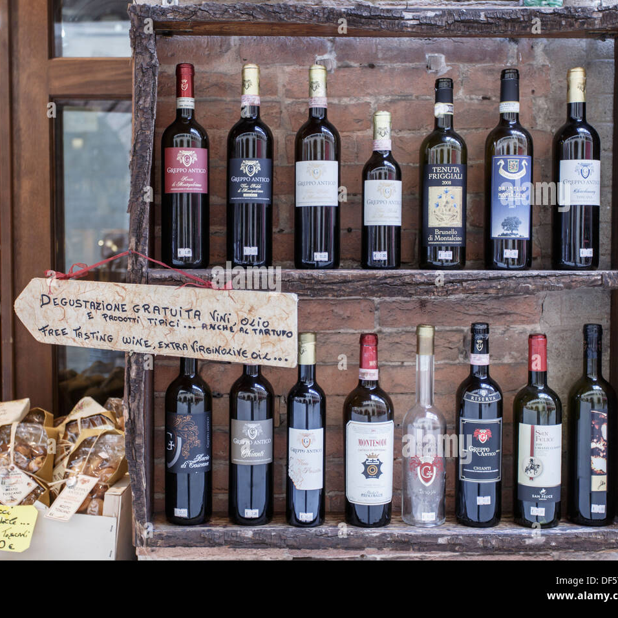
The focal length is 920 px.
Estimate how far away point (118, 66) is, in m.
1.692
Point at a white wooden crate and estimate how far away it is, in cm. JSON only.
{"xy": [48, 540], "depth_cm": 141.3}
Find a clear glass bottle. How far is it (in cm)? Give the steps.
Location: (423, 443)
Edges: (423, 523), (425, 324)
Apparent size = sqrt((425 - 423)^2 + (523 - 324)^2) = 199 px
Physical size: about 31.2 cm
Distance from the camera = focal length * physical size / apparent size = 920 * 31.2 / 199 = 144.2 cm
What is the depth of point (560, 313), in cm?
150.7
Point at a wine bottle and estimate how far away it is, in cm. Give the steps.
Location: (185, 182)
Edges: (185, 63), (185, 266)
Apparent size = 266 - 63 = 203 px
Physical size: about 30.5 cm
Distance from the camera = focal length * physical size / apparent size = 920 * 30.5 / 203 = 138.2 cm
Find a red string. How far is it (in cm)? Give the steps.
Location: (127, 252)
Edges: (46, 271), (229, 284)
Apparent size = sqrt((229 - 46)^2 + (284 - 271)^2) = 183 px
Physical size: about 26.9 cm
Distance from the camera = focal length * physical size / apparent size = 920 * 26.9 / 183 = 135.2 cm
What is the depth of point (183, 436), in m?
1.384
